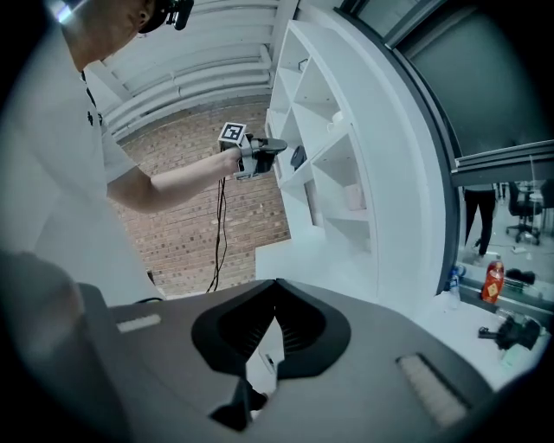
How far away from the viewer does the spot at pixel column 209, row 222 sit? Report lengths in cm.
126.8
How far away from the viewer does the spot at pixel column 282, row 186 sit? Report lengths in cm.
116.1
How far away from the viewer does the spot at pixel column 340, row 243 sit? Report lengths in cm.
57.9
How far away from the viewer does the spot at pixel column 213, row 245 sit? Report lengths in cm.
127.9
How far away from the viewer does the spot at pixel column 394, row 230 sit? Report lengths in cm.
28.7
